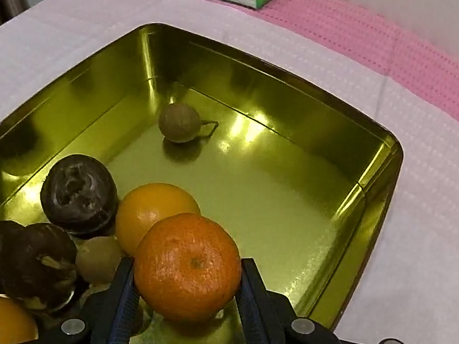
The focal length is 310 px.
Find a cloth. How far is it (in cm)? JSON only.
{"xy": [447, 242], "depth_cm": 14.5}
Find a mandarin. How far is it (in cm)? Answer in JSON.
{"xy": [187, 260], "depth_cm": 10.0}
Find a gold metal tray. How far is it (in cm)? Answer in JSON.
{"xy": [297, 173], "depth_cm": 17.4}
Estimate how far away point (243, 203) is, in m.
0.166
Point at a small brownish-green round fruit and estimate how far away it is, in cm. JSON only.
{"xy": [178, 122], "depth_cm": 17.4}
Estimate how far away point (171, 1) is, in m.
0.298
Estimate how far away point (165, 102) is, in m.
0.208
